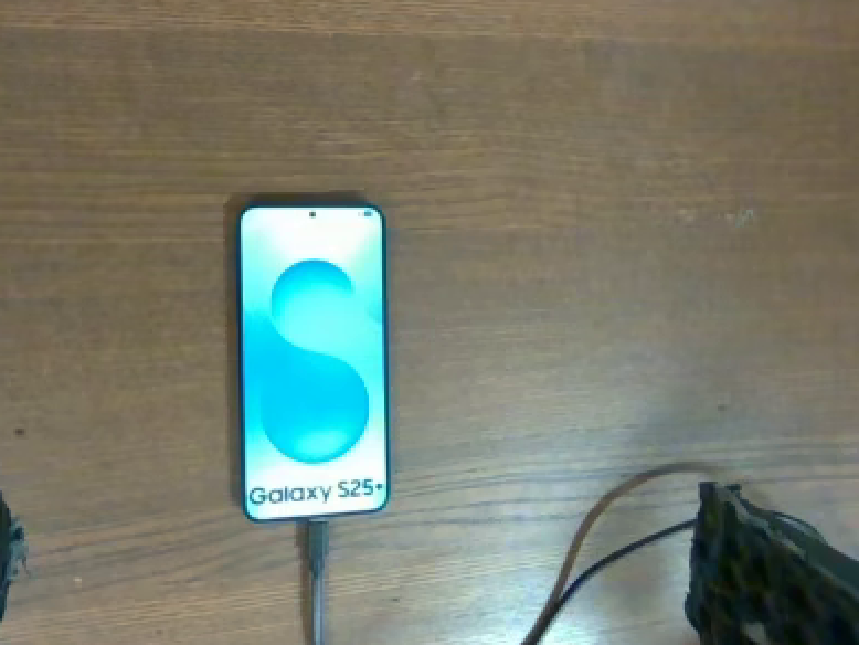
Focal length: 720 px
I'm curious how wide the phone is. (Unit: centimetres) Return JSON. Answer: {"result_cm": 7.4}
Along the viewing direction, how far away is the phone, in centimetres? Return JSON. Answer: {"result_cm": 36.2}
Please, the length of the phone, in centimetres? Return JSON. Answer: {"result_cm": 15.6}
